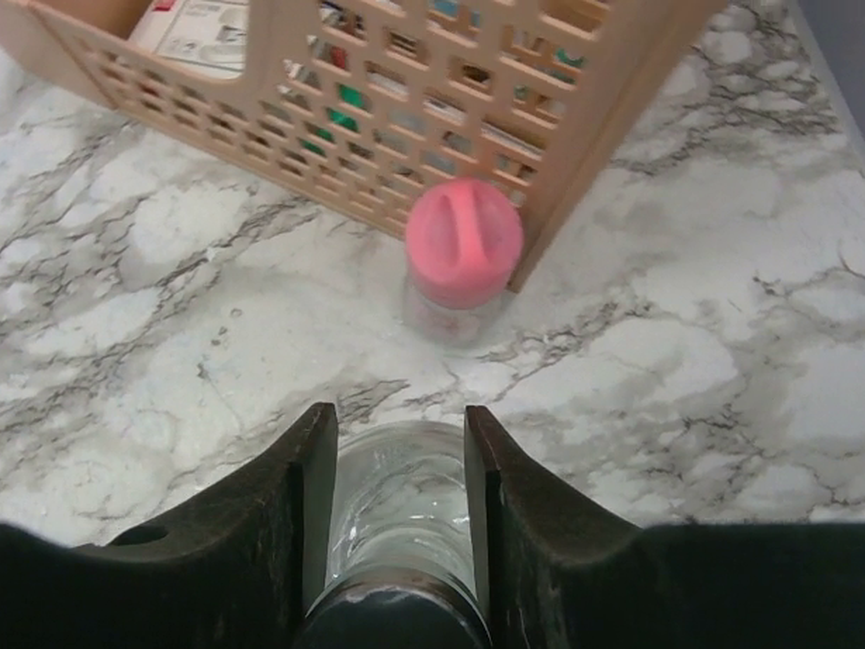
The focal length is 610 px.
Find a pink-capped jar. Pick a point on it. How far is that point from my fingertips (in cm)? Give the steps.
Where the fingertips would meet: at (405, 419), depth ~ 14.9 cm
Pink-capped jar: at (463, 244), depth ~ 20.3 cm
Ahead = object depth - fingertip depth = 20.3 - 14.9 = 5.4 cm
Right of the fingertips ~ 1.7 cm
Down from the fingertips ~ -5.1 cm
Distance = sqrt(ahead**2 + right**2 + down**2) = sqrt(5.4**2 + 1.7**2 + (-5.1)**2) = 7.6 cm
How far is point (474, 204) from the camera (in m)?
0.205
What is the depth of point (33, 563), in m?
0.039
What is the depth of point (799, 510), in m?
0.322
